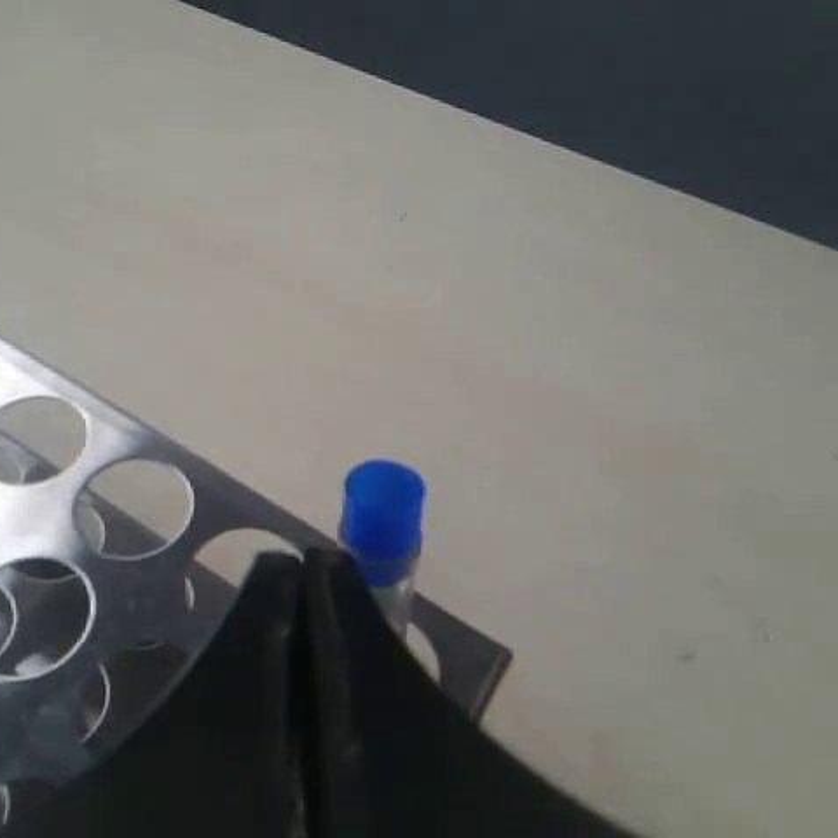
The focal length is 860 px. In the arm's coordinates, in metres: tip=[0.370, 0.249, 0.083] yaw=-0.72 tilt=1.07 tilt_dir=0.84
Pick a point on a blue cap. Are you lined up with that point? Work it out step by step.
Blue cap: at (384, 493)
Spot straight below the gripper: (282, 825)
Offset right in the image ≈ 0.011 m
Offset up in the image ≈ 0.011 m
Image right, in the arm's axes = (cos(yaw), sin(yaw)) = (cos(-0.72), sin(-0.72)) = (0.752, -0.659)
Image up, in the arm's axes = (-sin(yaw), cos(yaw)) = (0.659, 0.752)
Move = offset right × image right + offset up × image up = 0.011 × (0.752, -0.659) + 0.011 × (0.659, 0.752) = (0.016, 0.001) m
Target = tip + move = (0.370, 0.249) + (0.016, 0.001) = (0.386, 0.250) m
Distance to move = √(0.016² + 0.001²) = 0.016 m
Lined up (within 0.02 m)? 0.016 < 0.02, so yes
